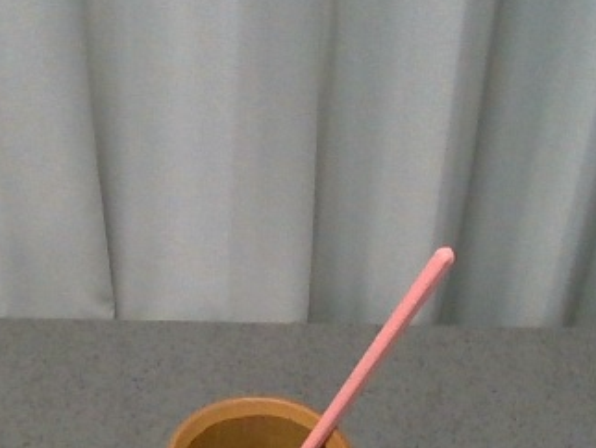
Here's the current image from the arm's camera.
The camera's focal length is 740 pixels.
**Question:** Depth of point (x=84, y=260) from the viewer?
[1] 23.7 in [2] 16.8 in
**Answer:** [1] 23.7 in

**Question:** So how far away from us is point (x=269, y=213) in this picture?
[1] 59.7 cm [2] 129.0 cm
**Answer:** [1] 59.7 cm

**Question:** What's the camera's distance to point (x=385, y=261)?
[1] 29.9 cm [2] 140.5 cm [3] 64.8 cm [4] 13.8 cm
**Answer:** [3] 64.8 cm

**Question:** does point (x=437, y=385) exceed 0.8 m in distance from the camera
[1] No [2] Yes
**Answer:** [1] No

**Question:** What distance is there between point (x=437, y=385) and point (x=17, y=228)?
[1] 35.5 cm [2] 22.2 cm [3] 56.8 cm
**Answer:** [1] 35.5 cm

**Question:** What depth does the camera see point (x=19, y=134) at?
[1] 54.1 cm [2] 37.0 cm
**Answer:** [1] 54.1 cm

